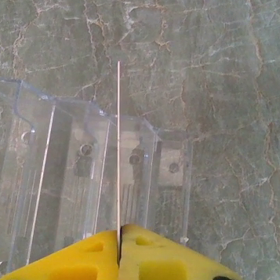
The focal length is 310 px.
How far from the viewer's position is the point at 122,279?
0.207ft

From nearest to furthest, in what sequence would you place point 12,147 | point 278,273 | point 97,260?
point 97,260, point 278,273, point 12,147

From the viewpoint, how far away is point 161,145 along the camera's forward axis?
0.214 m

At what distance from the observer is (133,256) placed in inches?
2.87

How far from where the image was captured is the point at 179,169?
0.210 meters

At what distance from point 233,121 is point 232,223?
2.65 inches

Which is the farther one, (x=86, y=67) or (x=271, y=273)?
(x=86, y=67)

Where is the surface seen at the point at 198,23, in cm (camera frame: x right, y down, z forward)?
(4.3, -8.7, 23.0)

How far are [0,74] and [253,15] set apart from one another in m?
0.197

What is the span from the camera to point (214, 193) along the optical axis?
20.5cm

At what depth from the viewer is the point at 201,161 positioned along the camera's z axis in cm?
21.0

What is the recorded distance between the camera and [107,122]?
0.219m

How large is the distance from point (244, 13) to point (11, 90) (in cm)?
18.5

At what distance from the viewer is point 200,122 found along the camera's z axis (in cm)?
21.5

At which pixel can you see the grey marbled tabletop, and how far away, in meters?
[250, 35], 0.225 meters

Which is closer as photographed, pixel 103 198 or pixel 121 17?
pixel 103 198

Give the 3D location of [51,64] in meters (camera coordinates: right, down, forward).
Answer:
(-0.068, -0.058, 0.232)

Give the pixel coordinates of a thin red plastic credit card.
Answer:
(118, 144)

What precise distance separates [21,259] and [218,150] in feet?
0.497
